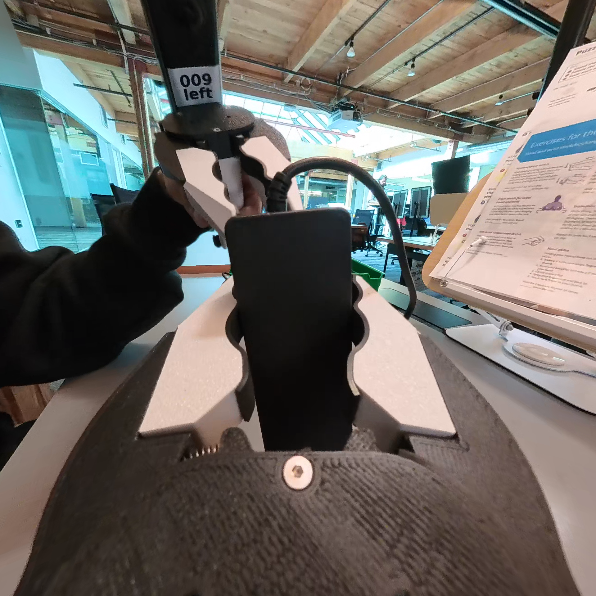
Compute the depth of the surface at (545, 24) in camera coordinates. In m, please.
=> approximately 2.806 m
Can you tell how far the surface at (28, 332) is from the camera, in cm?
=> approximately 24.4 cm
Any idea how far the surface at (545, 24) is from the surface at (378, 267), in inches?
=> approximately 131.1 in
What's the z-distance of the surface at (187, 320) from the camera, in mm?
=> approximately 96 mm
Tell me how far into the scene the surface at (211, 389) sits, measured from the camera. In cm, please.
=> approximately 7.0 cm
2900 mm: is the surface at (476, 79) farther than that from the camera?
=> yes
